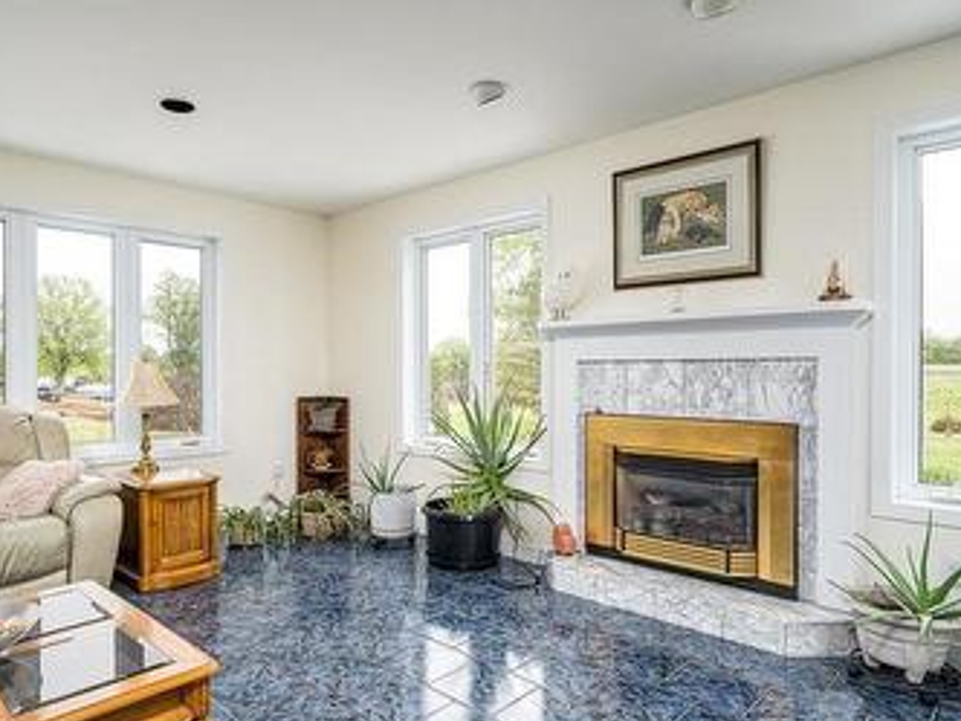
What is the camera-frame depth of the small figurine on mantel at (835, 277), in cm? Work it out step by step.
Opposite edges: (835, 258), (835, 302)
Physical size parallel to the image plane ≈ 19.5 cm
Size in pixels = 302 - 258 = 44 px
Focal length ≈ 630 px
Depth = focal length · physical size / size in pixels = 630 · 19.5 / 44 = 279.2 cm
